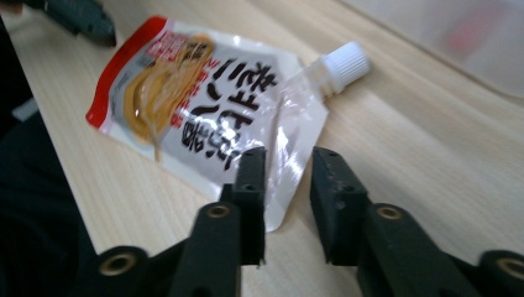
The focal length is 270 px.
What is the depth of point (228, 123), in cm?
13.7
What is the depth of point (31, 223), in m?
0.249
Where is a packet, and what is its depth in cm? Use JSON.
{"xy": [207, 95], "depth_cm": 14.5}
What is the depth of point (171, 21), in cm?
19.9
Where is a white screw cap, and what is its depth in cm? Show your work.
Pixel: (346, 62)
Endpoints: (330, 74), (365, 55)
Size in pixels = sqrt((365 - 330)^2 + (74 - 55)^2) = 40 px
Real size: about 2.0 cm
Distance from the camera = focal length * real size / size in pixels = 270 * 2.0 / 40 = 13.5 cm
